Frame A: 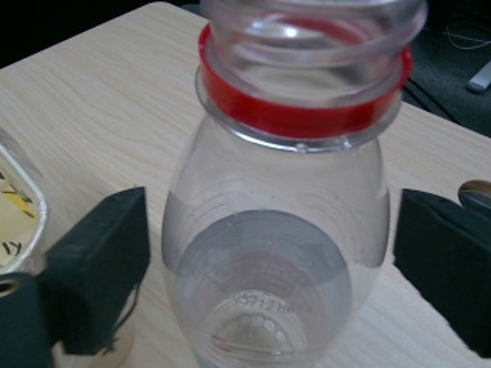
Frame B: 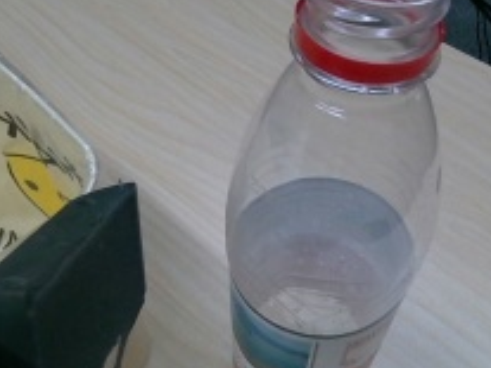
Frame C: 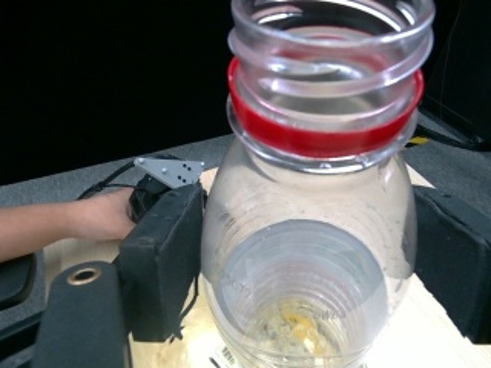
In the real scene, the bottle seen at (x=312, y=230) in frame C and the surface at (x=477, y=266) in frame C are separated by 0.04 m, point to point.
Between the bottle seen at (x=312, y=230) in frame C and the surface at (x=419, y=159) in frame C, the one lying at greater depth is the surface at (x=419, y=159) in frame C.
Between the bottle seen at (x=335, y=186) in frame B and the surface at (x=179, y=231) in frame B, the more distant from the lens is the surface at (x=179, y=231) in frame B.
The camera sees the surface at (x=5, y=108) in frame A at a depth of 0.38 m.
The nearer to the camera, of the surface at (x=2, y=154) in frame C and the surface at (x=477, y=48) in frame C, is the surface at (x=2, y=154) in frame C.
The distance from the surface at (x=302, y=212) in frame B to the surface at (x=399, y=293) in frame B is 0.05 m.
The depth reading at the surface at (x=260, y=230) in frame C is 0.07 m.
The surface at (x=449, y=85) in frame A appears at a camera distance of 1.41 m.
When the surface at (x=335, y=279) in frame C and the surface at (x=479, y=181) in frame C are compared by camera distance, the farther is the surface at (x=479, y=181) in frame C.
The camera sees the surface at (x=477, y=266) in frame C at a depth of 0.06 m.
